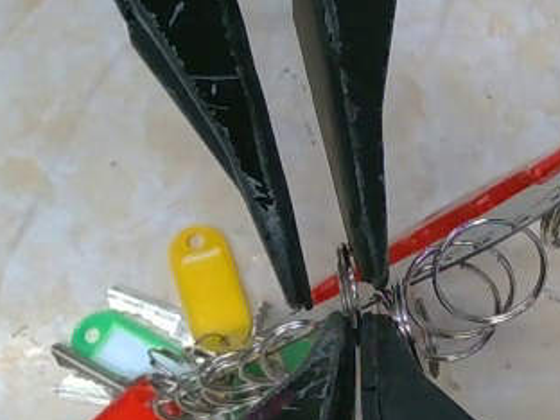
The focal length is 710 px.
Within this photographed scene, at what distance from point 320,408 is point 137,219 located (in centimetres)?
19.0

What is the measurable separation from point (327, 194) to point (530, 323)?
0.094 m

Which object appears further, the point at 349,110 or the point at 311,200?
the point at 311,200

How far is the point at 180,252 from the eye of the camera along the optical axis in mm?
268

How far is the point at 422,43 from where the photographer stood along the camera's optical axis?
0.961 ft

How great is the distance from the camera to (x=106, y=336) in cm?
26.0

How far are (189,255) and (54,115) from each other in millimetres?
76

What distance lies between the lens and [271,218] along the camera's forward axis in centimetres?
13.7

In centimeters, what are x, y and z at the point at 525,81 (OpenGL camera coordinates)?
(10.4, 5.5, -28.9)

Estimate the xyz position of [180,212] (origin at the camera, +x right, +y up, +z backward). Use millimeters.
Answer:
(-37, -1, -273)

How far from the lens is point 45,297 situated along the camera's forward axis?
26.4 centimetres

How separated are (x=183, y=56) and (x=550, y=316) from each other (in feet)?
0.653

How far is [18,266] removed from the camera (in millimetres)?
267

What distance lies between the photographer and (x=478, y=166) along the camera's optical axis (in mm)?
279

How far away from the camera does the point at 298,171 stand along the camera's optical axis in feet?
0.912

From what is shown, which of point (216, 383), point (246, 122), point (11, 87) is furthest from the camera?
point (11, 87)

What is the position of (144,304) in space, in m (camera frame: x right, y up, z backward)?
(-0.048, -0.034, -0.264)

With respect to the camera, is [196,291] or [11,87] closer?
[196,291]

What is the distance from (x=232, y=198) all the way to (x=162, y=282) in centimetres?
4.1

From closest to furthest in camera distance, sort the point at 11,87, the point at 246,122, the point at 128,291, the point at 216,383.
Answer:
1. the point at 246,122
2. the point at 216,383
3. the point at 128,291
4. the point at 11,87

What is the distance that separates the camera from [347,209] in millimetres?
144

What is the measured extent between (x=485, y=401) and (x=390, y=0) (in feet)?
0.597
